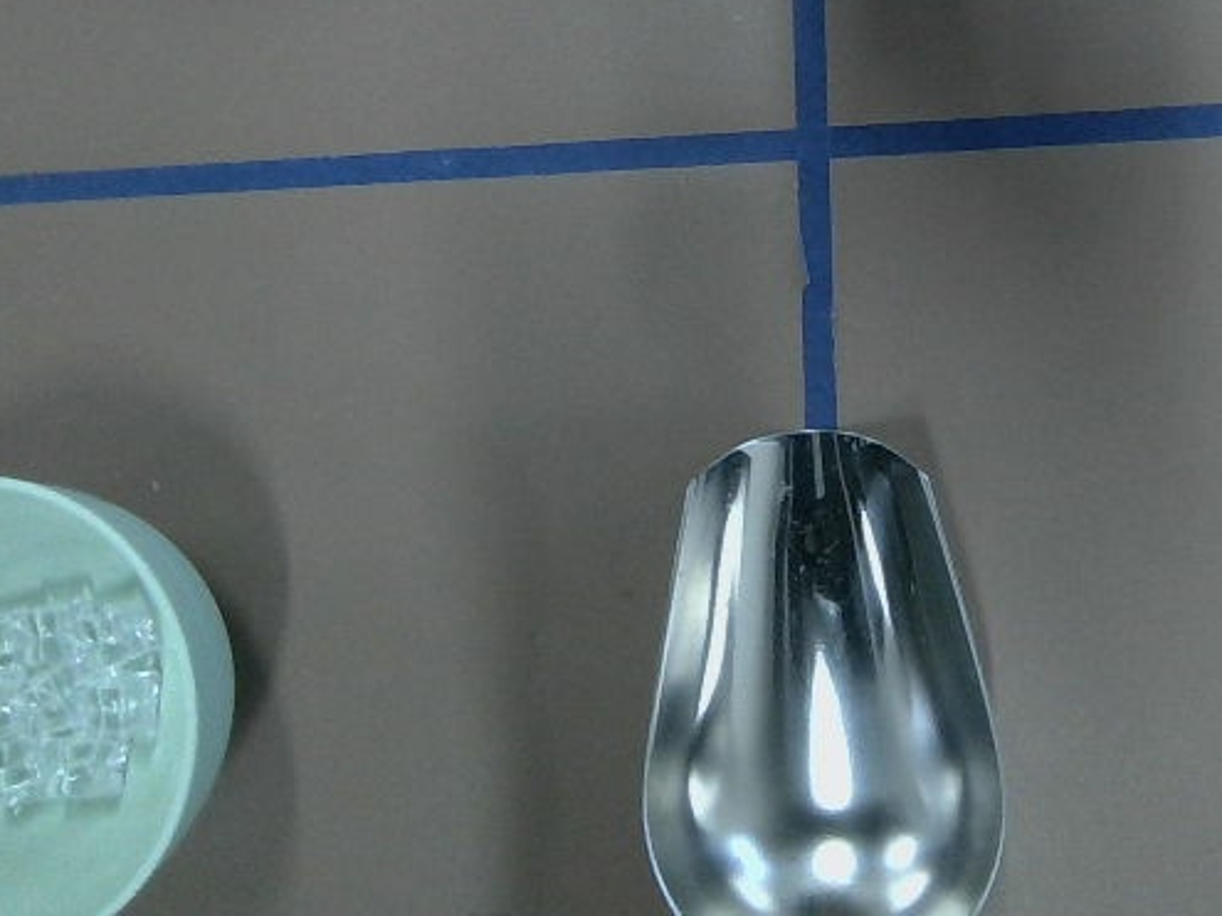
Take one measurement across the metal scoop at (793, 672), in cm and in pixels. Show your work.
Physical size ≈ 9.3 cm
Opposite edges: (660, 672), (981, 672)
Apparent size = 981 − 660 = 321 px
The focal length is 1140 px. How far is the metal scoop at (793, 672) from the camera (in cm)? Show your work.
Depth = focal length × physical size / apparent size = 1140 × 9.3 / 321 = 33.0 cm
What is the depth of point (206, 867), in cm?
36.9
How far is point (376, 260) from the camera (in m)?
0.37
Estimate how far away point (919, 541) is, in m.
0.34
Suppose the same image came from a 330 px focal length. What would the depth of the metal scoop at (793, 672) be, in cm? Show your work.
Depth = focal length × physical size / apparent size = 330 × 9.3 / 321 = 9.6 cm
